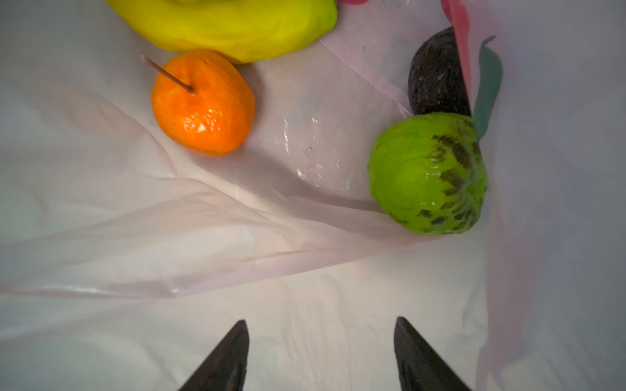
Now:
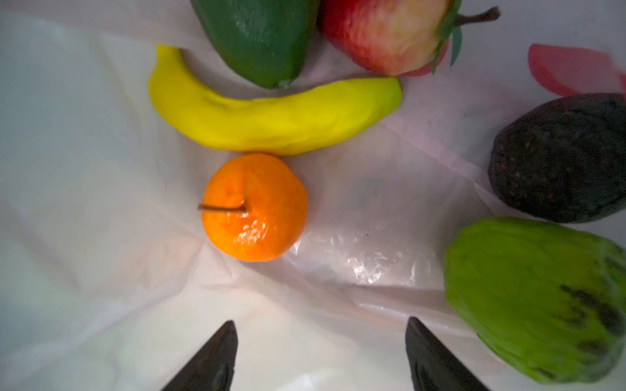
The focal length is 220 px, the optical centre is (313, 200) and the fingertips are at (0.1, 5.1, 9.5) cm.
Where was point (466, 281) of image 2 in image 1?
[379, 160]
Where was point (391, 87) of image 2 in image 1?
[327, 2]
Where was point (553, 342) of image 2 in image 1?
[425, 178]
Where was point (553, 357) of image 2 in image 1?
[427, 193]
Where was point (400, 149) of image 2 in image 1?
[339, 70]
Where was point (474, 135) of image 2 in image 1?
[399, 62]
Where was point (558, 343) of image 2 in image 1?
[428, 178]
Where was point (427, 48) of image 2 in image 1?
out of view
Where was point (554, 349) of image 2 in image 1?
[426, 184]
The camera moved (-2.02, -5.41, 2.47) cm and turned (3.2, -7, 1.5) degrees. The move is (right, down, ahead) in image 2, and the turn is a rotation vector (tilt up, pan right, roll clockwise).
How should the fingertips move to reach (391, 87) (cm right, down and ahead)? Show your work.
Same point in image 1: (327, 2)
Lens distortion: small, but non-square pixels can throw off triangulation
Estimated depth ≈ 12.3 cm
Right of the camera ≈ 4.3 cm
Down from the camera ≈ -5.9 cm
From the fingertips = (right, down, depth) - fingertips = (4.3, -5.9, 12.3) - (0.1, 5.1, 9.5) = (4.2, -11.0, 2.8) cm
Between the fingers? no
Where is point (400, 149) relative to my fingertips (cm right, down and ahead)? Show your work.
Same point in image 1: (339, 70)
Lens distortion: small, but non-square pixels can throw off triangulation
Estimated depth ≈ 15.0 cm
Right of the camera ≈ 5.9 cm
Down from the camera ≈ -3.3 cm
From the fingertips = (right, down, depth) - fingertips = (5.9, -3.3, 15.0) - (0.1, 5.1, 9.5) = (5.8, -8.4, 5.5) cm
Between the fingers? no
